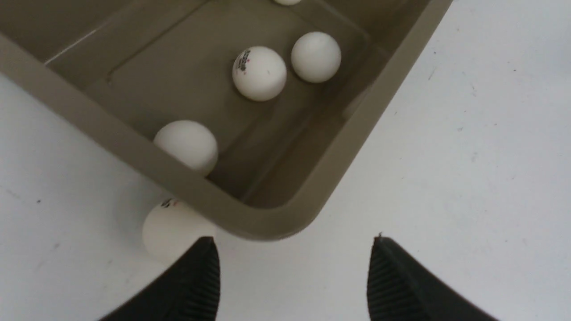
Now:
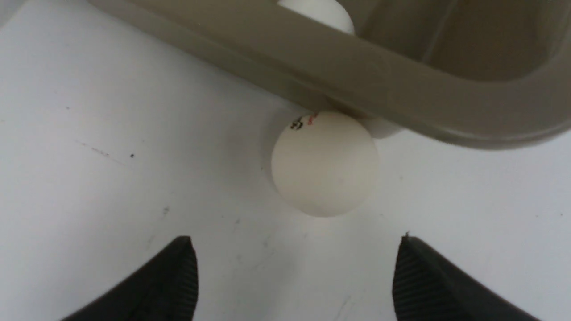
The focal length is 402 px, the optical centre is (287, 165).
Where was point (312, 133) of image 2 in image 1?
[174, 214]
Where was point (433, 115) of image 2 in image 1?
[225, 223]
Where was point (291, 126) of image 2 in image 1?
[161, 204]
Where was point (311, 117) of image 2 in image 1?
[175, 201]
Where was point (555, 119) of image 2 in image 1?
[278, 235]
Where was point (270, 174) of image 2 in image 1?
[142, 233]
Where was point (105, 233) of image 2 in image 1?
[4, 256]
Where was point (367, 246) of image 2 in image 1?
hidden
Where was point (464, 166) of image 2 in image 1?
[271, 249]
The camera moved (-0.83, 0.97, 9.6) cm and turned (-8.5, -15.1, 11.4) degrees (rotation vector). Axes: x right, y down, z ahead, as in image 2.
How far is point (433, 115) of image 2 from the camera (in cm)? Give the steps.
Match in image 1: (225, 223)
Lens distortion: small
Corrected for the turn = (225, 223) rotated by (8.5, 15.1, -11.4) degrees = (338, 163)
Shift in x = 338 - 433 = -95 px
Pixels from centre = 338 - 287 = 51 px
Depth = (focal length * move right - pixels from centre * move ahead) / shift = (402 * (-0.83) - 51 * 9.6) / (-95) = (-333.66 - 489.6) / (-95) = -823.26 / (-95) = 8.7 cm
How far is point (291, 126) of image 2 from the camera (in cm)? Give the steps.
Match in image 1: (161, 204)
Lens distortion: small
Corrected for the turn = (161, 204) rotated by (8.5, 15.1, -11.4) degrees = (275, 157)
Shift in y = 157 - 126 = 31 px
Pixels from centre = 157 - 165 = -8 px
Depth = (focal length * move down - pixels from centre * move ahead) / shift = (402 * 0.97 - (-8) * 9.6) / 31 = (389.94 - (-76.8)) / 31 = 466.74 / 31 = 15.1 cm
